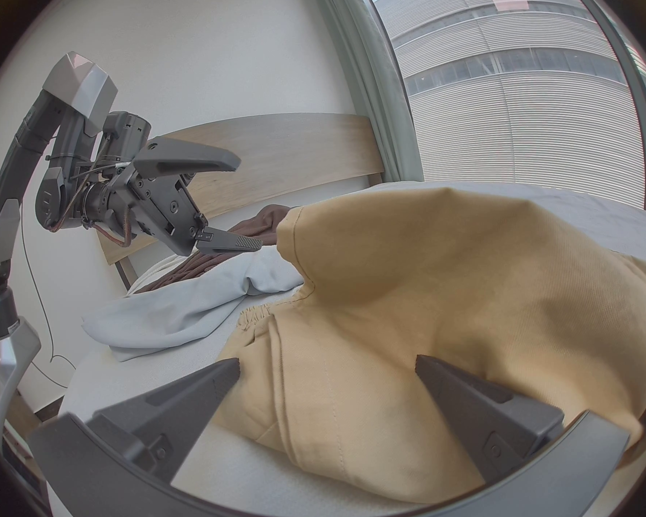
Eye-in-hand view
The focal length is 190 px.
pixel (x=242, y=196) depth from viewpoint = 28.8in
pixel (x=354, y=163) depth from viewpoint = 40.7in
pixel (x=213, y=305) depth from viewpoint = 7.7in
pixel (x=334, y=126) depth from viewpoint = 36.7in
